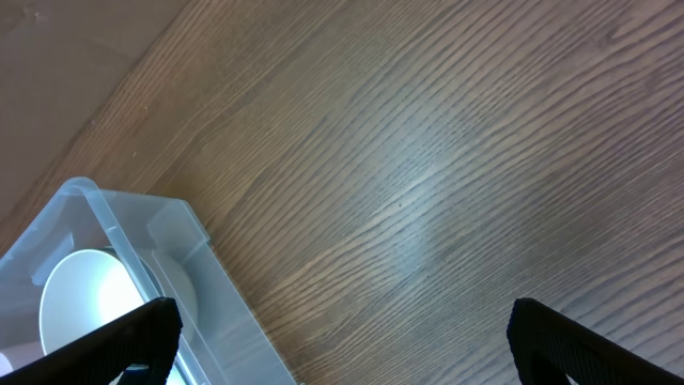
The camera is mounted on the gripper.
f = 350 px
The image puts the surface at [593, 317] at a depth of 30.3 cm.
The estimated depth of the surface at [548, 83] from the camera is 31.9 cm.
In camera coordinates, the surface at [110, 355] has a depth of 6.9 cm.
Along the camera's viewing axis, the surface at [252, 354] is 40.2 cm out.
In camera coordinates, the surface at [186, 151] has a depth of 45.9 cm.
The surface at [99, 169] has a depth from the camera of 51.3 cm.
Going straight from the surface at [252, 354] to the surface at [186, 151] covers 27.0 cm.
The 3D distance between the surface at [110, 355] and the surface at [99, 169] comes to 54.6 cm.
